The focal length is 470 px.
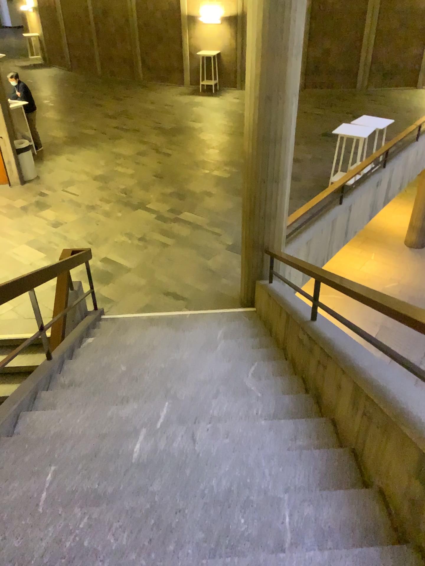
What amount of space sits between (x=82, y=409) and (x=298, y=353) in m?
1.63

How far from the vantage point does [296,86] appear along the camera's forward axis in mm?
4613

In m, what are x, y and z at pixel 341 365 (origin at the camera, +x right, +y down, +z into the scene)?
(0.72, 0.49, 2.62)

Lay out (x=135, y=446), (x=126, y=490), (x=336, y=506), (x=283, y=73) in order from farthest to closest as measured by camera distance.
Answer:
(x=283, y=73), (x=135, y=446), (x=126, y=490), (x=336, y=506)

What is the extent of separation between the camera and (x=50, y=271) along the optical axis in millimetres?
3521

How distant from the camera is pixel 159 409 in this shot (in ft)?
10.2

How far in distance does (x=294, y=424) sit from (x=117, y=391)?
1.33 metres

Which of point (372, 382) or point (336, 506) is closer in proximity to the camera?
point (336, 506)

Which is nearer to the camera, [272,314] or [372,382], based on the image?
[372,382]

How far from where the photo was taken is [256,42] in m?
4.36

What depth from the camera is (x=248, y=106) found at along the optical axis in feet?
15.5

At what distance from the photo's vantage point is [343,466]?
7.62 ft

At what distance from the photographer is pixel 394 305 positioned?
210 centimetres

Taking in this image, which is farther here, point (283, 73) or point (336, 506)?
point (283, 73)

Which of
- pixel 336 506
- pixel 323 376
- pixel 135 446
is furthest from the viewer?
pixel 323 376

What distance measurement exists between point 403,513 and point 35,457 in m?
1.83

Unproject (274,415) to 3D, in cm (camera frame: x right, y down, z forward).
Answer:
(40, 87, 295)

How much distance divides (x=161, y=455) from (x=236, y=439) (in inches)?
17.3

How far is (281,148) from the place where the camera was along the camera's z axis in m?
4.79

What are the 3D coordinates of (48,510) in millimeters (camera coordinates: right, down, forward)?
(-717, 1030, 2066)

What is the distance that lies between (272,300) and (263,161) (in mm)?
1468

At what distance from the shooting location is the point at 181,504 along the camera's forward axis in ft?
6.80

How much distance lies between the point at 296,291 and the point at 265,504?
238cm
